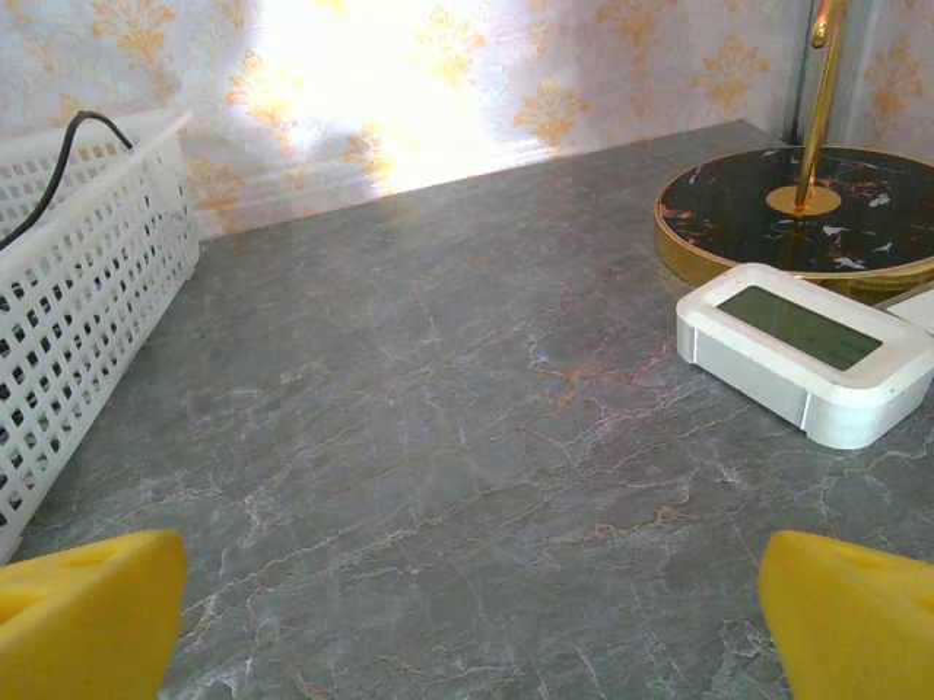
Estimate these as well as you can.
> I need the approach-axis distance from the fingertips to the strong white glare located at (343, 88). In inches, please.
About 16.1 inches
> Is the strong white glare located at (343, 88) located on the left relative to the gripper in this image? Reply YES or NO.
YES
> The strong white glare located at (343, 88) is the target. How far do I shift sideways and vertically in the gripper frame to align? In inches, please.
Left 3.9 inches / up 2.3 inches
